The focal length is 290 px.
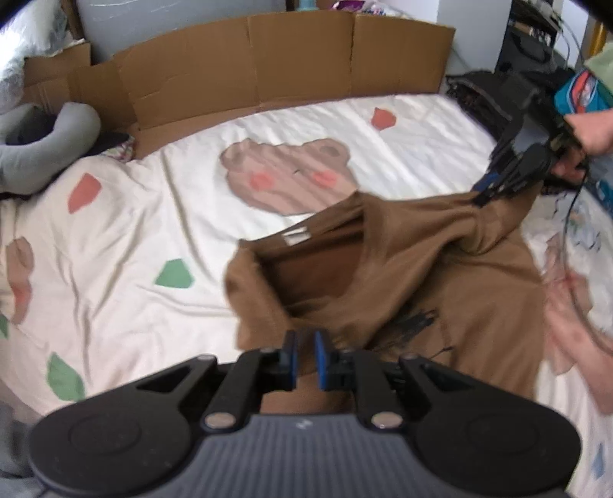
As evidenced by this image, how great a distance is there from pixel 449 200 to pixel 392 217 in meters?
0.092

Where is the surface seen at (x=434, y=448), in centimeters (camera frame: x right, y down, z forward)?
(2.6, 3.8, 4.4)

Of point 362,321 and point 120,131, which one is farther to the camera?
point 120,131

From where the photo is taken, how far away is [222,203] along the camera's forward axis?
35.7 centimetres

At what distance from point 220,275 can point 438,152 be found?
1.346 ft

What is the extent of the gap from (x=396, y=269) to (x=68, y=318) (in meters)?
0.393

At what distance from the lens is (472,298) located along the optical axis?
250mm

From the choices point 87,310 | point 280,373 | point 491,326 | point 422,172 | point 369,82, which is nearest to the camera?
point 280,373

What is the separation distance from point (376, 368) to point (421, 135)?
0.485m

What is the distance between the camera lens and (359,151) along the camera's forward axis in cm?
41.6

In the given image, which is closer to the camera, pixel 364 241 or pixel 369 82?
pixel 364 241

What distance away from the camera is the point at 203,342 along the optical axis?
0.271m

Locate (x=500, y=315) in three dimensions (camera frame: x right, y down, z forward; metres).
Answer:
(0.198, 0.054, 0.232)

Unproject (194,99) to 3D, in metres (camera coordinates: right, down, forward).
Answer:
(-0.247, -0.364, 0.516)

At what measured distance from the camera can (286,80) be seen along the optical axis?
1.724ft

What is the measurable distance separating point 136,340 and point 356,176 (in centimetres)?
35.5

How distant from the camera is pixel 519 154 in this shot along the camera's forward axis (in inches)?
9.76

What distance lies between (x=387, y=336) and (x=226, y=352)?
159 millimetres

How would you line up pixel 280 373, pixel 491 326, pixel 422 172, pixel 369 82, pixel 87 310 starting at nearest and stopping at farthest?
1. pixel 280 373
2. pixel 491 326
3. pixel 87 310
4. pixel 422 172
5. pixel 369 82

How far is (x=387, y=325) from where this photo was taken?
254mm

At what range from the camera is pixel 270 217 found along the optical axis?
34.4 centimetres

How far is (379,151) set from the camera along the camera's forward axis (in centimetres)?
42.3
